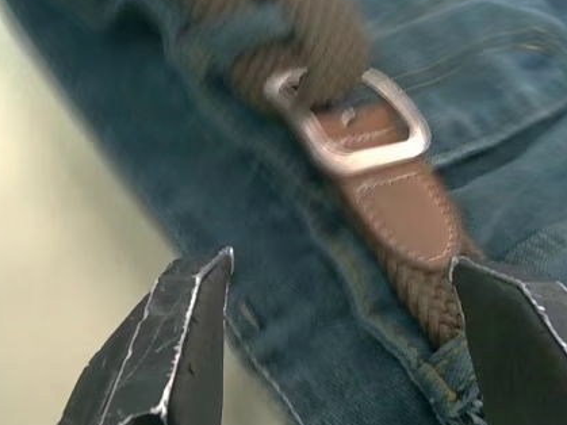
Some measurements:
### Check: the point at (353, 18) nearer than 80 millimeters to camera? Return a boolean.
false

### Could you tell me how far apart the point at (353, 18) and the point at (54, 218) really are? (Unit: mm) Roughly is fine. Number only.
99

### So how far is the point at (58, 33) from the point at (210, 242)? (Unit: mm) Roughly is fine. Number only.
67

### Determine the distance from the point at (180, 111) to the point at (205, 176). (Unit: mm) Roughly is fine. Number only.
21

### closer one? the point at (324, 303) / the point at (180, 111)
point at (324, 303)

